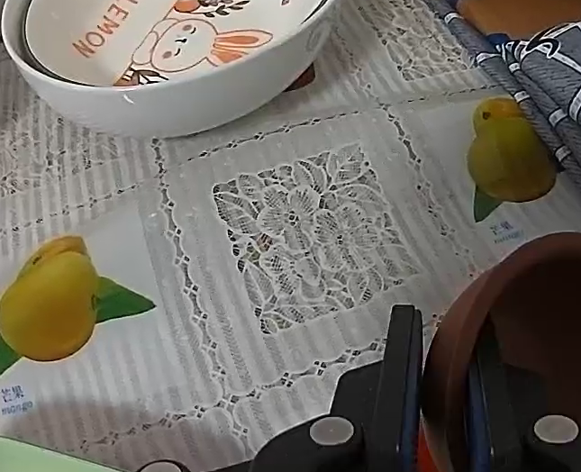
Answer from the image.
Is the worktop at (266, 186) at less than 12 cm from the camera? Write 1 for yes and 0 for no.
0
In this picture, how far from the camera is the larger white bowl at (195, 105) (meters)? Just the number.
0.24
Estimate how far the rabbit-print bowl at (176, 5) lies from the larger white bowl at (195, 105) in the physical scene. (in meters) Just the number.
0.13
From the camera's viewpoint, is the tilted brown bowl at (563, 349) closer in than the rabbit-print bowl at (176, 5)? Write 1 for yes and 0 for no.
1
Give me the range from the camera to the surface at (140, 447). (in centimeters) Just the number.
21
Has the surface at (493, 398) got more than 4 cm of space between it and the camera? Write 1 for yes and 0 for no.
1
